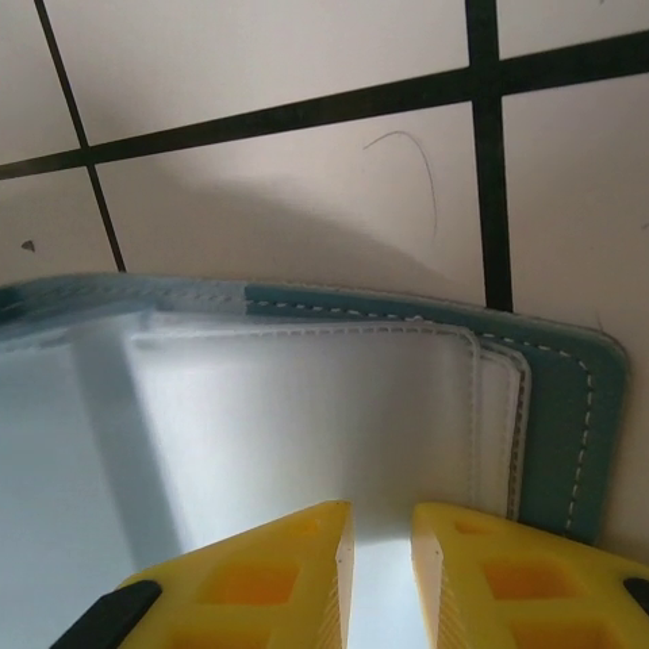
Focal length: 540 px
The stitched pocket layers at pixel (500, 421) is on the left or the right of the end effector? right
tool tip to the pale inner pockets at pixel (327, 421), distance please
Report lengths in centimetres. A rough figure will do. 2
